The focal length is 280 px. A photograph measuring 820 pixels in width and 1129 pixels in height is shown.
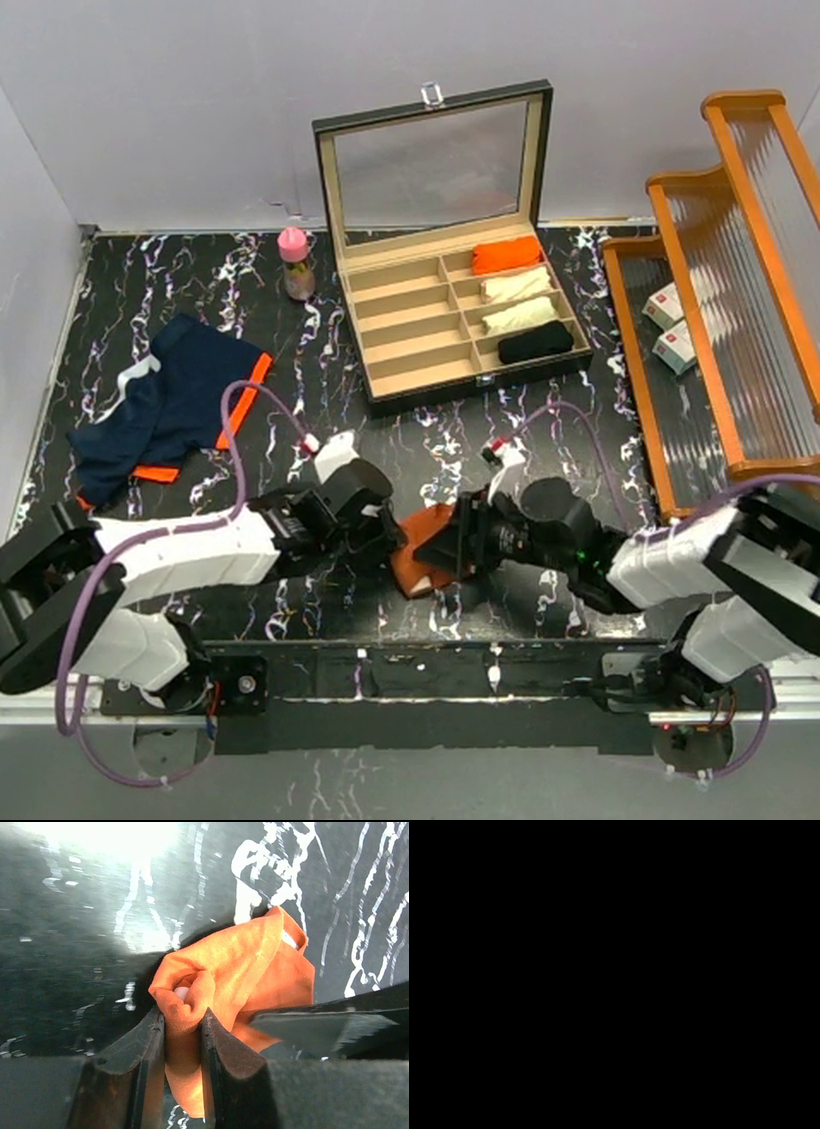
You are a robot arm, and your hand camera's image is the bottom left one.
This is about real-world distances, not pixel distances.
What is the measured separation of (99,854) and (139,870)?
19 millimetres

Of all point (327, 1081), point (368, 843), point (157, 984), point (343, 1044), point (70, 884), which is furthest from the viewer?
point (368, 843)

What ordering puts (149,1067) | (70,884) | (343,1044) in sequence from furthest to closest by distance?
1. (343,1044)
2. (70,884)
3. (149,1067)

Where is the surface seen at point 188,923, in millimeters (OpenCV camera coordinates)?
(-9, -28, 147)

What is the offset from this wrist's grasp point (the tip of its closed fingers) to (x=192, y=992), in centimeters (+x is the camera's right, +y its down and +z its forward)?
(0.6, -1.1, -1.3)

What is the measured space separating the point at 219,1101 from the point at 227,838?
125mm

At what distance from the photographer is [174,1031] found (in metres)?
0.126

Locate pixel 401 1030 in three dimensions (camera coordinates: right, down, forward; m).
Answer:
(0.108, 0.030, 0.157)

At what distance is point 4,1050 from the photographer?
0.117 meters

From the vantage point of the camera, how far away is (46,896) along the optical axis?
10.6 cm

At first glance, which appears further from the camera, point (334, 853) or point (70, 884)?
point (334, 853)

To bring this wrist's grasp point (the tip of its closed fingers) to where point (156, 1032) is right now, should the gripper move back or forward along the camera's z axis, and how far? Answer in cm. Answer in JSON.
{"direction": "back", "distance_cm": 4.5}

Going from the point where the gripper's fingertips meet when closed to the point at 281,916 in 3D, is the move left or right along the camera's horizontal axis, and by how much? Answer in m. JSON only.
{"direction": "right", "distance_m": 0.055}

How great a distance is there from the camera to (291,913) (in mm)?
186

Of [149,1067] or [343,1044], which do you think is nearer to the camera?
[149,1067]

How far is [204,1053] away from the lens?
0.379 feet

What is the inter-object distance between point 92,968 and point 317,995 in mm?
186

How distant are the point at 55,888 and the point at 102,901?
19mm

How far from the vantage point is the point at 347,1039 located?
171 millimetres

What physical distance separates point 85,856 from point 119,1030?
8.6 cm

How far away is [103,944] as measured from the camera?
0.126 meters

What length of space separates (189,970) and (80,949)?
0.178ft

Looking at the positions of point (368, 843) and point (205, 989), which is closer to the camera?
point (205, 989)

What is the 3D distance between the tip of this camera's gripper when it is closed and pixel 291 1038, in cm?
7.5

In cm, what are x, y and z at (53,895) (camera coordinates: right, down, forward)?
(-6.1, -3.3, 10.8)

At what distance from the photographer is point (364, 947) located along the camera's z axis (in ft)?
0.827

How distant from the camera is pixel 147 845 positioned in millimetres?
122
